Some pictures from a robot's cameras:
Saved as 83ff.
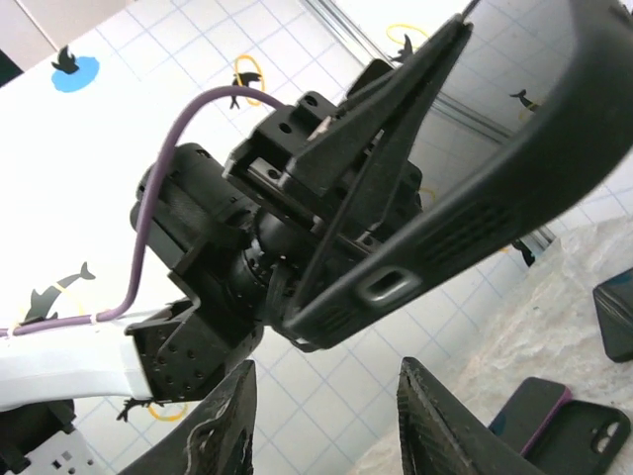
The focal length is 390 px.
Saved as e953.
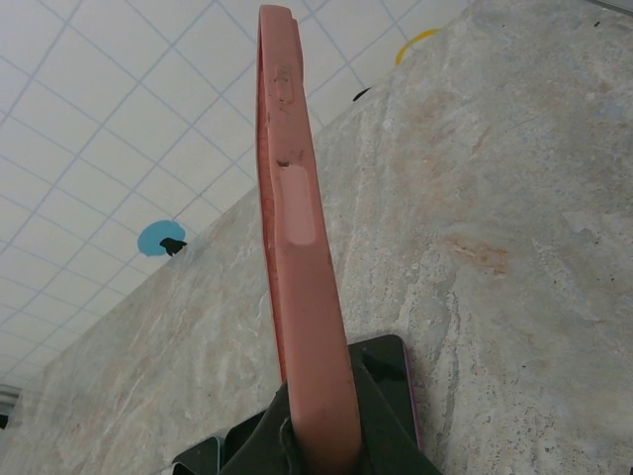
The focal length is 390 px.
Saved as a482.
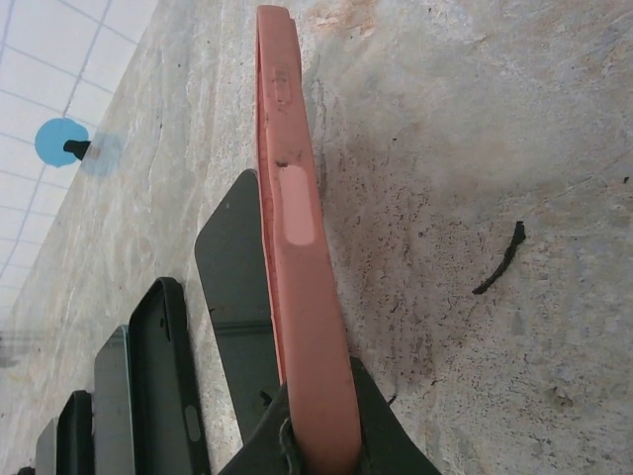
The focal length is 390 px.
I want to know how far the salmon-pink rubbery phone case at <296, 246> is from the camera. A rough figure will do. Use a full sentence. The distance between the lens and the salmon-pink rubbery phone case at <296, 246> is 7 cm.
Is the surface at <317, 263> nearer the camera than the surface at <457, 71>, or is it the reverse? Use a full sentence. Of the surface at <317, 263> and the surface at <457, 71>, nearest the camera position is the surface at <317, 263>.
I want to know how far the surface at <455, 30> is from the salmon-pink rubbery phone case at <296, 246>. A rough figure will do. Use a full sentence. The 3D distance between the surface at <455, 30> and the salmon-pink rubbery phone case at <296, 246> comes to 12 cm.
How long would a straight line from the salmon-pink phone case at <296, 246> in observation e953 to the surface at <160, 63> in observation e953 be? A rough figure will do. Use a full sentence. The segment joining the salmon-pink phone case at <296, 246> in observation e953 and the surface at <160, 63> in observation e953 has a length of 47 cm.
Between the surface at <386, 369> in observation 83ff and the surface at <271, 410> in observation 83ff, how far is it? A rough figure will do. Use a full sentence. distance from the surface at <271, 410> in observation 83ff to the surface at <386, 369> in observation 83ff is roughly 23 cm
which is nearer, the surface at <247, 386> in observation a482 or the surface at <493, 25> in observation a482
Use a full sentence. Of the surface at <247, 386> in observation a482 and the surface at <493, 25> in observation a482, the shallower in depth is the surface at <493, 25> in observation a482.
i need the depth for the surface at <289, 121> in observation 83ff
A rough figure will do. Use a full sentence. The image puts the surface at <289, 121> in observation 83ff at a depth of 19 cm.
